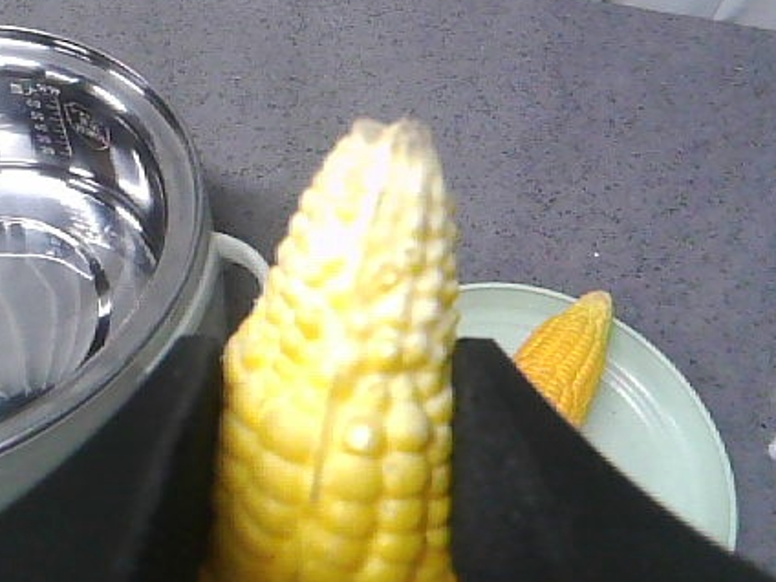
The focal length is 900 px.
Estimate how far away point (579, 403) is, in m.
0.440
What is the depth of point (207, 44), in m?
0.665
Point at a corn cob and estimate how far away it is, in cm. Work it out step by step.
Position in the image: (328, 544)
Endpoints: (226, 383), (449, 383)
Span in pixels = 449 - 226 = 223 px
Real span ~ 2.5 cm
Distance = focal length * real span / span in pixels = 900 * 2.5 / 223 = 10.1 cm
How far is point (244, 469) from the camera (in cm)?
10.1
